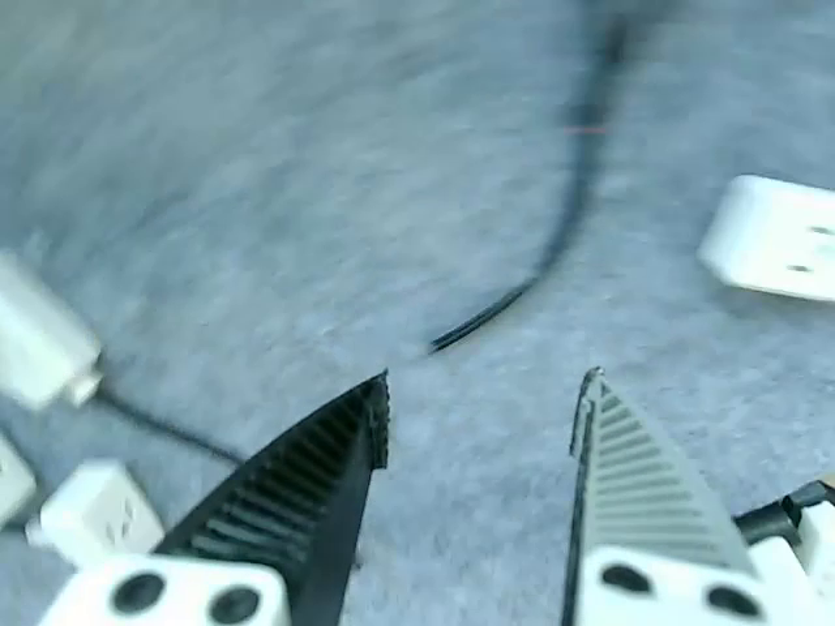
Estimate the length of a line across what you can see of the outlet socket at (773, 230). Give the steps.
Actual size ~ 3.5 cm
Edge pixels: (763, 290), (782, 181)
Size in pixels = sqrt((782 - 763)**2 + (290 - 181)**2) = 111 px
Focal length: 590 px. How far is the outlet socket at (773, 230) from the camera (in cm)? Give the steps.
Depth = focal length * actual size / size in pixels = 590 * 3.5 / 111 = 18.6 cm
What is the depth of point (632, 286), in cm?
20.3
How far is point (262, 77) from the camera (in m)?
0.184
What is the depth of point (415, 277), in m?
0.208
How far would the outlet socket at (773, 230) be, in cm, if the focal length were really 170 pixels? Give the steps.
Depth = focal length * actual size / size in pixels = 170 * 3.5 / 111 = 5.4 cm
